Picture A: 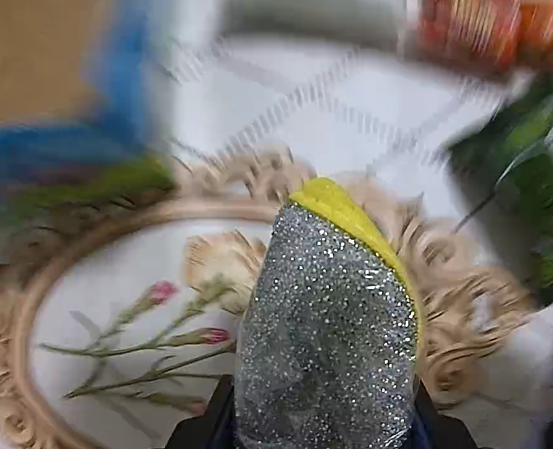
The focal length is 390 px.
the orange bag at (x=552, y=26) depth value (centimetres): 18.2
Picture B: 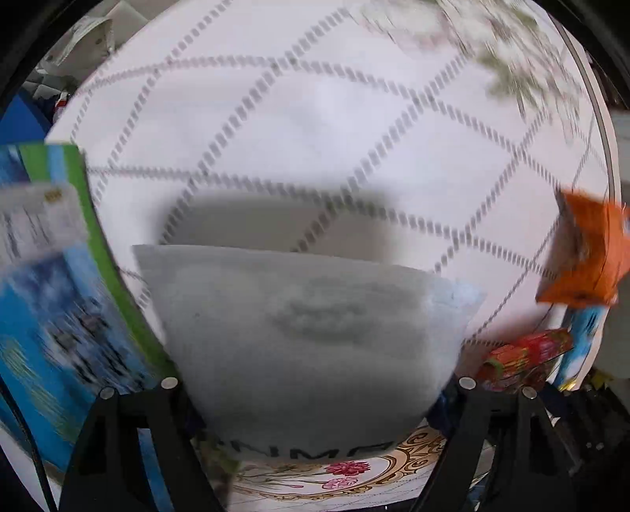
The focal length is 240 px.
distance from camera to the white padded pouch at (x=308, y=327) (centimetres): 6.6
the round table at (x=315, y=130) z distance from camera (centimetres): 7.2
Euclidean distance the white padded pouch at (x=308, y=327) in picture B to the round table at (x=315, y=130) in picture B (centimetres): 6.3
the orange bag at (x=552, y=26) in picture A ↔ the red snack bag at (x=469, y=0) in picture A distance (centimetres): 6.0
